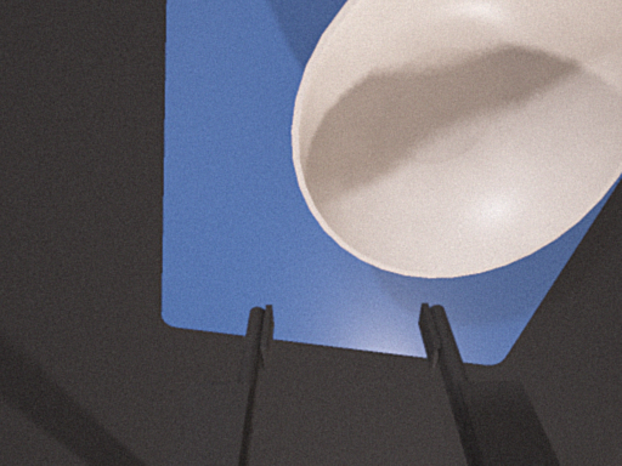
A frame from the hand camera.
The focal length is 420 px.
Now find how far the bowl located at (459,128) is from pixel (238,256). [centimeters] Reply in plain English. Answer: The distance of pixel (238,256) from the bowl located at (459,128) is about 16.2 cm.
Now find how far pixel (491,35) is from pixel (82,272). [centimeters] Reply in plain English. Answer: The distance of pixel (82,272) from pixel (491,35) is about 29.3 cm.
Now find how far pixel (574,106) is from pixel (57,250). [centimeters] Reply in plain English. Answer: The distance of pixel (57,250) from pixel (574,106) is about 32.2 cm.
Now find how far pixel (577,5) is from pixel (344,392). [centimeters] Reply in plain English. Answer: The distance of pixel (344,392) from pixel (577,5) is about 31.8 cm.
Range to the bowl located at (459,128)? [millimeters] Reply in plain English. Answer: The bowl located at (459,128) has a depth from the camera of 241 mm.
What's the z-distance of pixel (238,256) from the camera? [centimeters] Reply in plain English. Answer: The depth of pixel (238,256) is 29.1 cm.
